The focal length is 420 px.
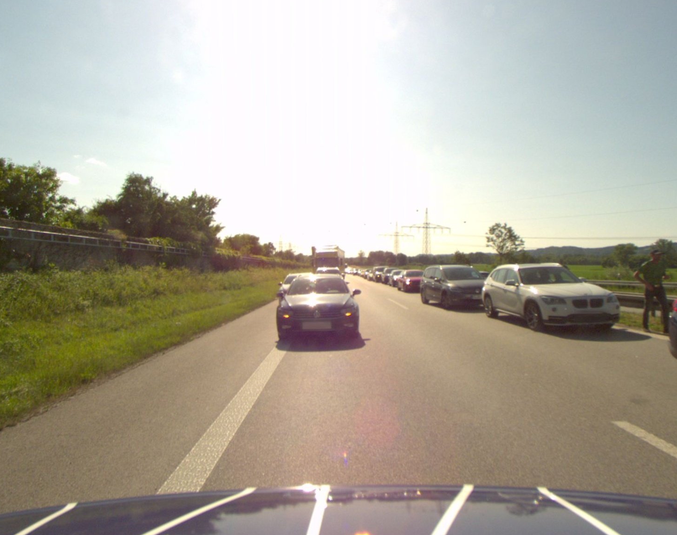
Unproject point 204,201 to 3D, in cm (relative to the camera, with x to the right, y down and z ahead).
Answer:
(-974, -475, 3035)

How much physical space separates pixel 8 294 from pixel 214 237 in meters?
19.7

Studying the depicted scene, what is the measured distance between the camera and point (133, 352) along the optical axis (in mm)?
8265

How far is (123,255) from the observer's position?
17.3 metres

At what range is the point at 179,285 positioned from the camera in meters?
19.8

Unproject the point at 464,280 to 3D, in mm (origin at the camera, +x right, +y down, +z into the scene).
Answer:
(5006, 527, 17092)

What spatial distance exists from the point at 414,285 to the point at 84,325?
19264 mm

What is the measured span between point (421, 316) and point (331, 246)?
2868 cm

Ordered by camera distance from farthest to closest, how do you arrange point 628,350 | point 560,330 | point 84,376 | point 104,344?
1. point 104,344
2. point 560,330
3. point 628,350
4. point 84,376

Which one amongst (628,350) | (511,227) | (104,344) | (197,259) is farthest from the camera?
(511,227)

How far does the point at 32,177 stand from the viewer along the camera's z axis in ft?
45.6

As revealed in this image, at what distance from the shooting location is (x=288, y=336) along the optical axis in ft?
28.6

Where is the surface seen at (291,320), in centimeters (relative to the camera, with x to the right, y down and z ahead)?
(-102, 115, 909)

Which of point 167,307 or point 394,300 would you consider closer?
point 167,307

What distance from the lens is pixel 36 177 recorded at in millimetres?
14026

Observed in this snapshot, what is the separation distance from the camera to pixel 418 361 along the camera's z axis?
7460mm

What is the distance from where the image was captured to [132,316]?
1333 cm

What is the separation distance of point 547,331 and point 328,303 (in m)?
4.88

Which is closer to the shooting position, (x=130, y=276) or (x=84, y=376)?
(x=84, y=376)

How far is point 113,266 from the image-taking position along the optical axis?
1589cm

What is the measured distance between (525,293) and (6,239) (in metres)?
13.2

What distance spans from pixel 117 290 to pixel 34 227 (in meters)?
3.37

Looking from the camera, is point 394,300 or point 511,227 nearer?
point 394,300
